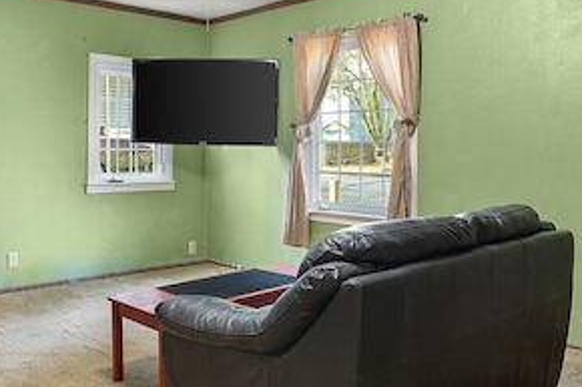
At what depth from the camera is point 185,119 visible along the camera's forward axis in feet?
16.1

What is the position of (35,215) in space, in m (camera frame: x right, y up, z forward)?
(-2.08, -0.17, 5.08)

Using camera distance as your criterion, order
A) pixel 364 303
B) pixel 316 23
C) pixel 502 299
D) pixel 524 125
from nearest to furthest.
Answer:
pixel 364 303
pixel 502 299
pixel 524 125
pixel 316 23

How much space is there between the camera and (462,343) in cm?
216

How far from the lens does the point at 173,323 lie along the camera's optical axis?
2.34 metres

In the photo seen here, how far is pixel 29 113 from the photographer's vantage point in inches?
196

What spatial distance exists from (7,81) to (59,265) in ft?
5.13

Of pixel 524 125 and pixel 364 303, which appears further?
pixel 524 125

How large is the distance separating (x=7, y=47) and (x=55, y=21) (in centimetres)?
47

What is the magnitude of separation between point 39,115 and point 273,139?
6.34 ft

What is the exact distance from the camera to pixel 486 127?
4.03 m

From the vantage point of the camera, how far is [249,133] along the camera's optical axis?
4.90 m

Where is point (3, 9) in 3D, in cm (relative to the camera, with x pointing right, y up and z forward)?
(-226, 145, 477)

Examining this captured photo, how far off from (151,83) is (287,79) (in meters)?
1.18

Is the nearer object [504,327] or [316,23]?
[504,327]

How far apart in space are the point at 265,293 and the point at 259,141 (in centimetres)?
195

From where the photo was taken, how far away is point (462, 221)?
229cm

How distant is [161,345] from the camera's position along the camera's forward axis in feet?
8.15

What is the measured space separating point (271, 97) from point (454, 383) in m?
3.09

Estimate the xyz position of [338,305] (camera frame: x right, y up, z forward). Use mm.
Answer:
(131, -309, 1799)

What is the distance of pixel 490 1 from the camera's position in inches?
155

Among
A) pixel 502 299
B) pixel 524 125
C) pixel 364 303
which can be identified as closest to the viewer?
pixel 364 303
